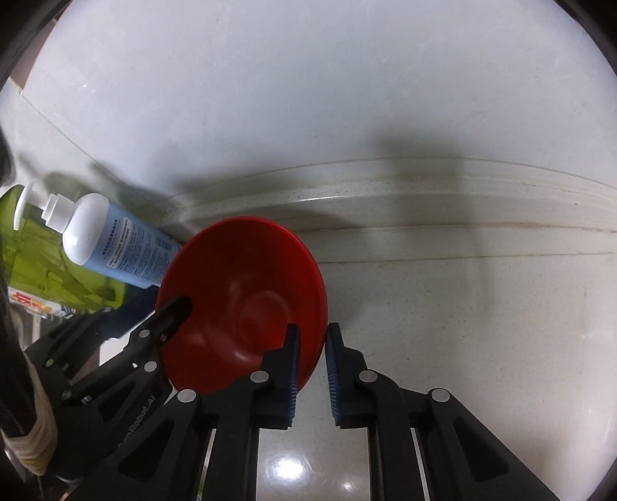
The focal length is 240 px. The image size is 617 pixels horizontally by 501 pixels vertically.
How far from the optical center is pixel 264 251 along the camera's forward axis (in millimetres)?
146

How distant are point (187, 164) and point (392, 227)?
16.1 cm

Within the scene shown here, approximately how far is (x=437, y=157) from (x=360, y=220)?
7.0cm

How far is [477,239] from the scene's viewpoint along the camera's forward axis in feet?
0.444

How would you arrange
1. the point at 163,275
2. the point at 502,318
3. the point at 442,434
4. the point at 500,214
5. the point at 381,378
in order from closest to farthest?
1. the point at 442,434
2. the point at 381,378
3. the point at 502,318
4. the point at 500,214
5. the point at 163,275

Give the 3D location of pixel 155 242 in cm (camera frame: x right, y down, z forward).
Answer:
(-14.7, -1.0, 19.7)

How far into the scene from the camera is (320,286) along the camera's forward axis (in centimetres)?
11.0

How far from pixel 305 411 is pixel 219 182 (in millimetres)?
180

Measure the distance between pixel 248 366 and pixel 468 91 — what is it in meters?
0.222

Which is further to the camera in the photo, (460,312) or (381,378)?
(460,312)

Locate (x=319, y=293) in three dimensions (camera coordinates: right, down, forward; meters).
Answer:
(0.005, 0.020, 0.109)

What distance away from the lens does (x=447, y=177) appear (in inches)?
5.53

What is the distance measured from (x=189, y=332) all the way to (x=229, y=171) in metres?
0.121

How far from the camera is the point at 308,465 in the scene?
110 millimetres

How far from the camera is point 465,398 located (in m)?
0.101

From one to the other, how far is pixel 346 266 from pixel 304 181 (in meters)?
0.065

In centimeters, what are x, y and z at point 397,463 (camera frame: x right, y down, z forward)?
(2.1, 4.9, 3.6)

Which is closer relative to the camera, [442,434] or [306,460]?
[442,434]

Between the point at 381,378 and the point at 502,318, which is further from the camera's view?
the point at 502,318

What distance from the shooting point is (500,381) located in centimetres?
9.6

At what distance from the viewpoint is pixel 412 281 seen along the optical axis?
14.0 cm

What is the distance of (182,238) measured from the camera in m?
0.228

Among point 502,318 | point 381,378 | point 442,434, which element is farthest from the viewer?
point 502,318
